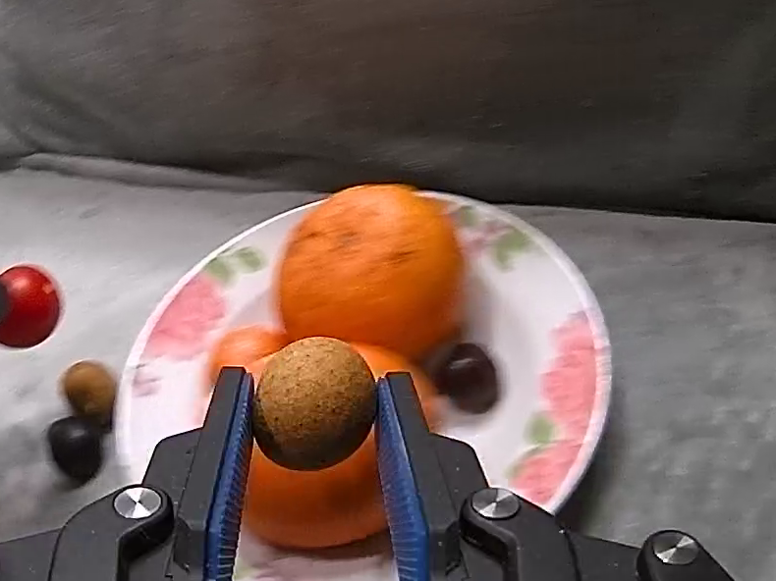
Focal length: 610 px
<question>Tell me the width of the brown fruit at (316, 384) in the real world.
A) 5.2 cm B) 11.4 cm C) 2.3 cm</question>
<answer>C</answer>
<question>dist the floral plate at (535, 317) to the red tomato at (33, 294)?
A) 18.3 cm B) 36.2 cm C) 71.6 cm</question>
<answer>A</answer>
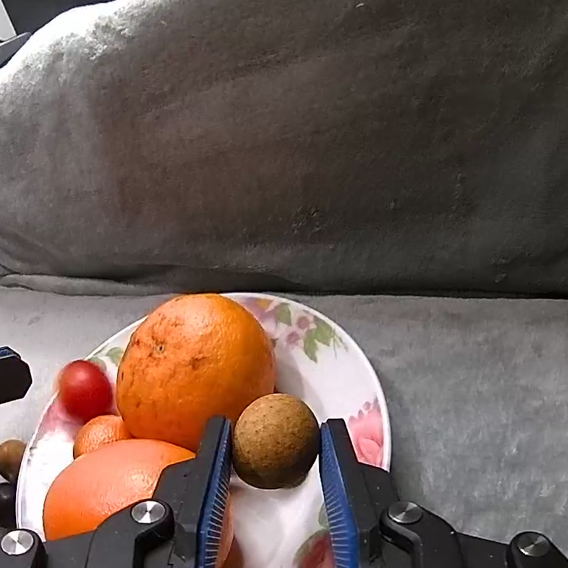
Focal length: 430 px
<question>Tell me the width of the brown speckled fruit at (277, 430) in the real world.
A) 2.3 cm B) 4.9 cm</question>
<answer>A</answer>
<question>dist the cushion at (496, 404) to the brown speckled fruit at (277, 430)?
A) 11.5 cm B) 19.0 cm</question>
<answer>A</answer>
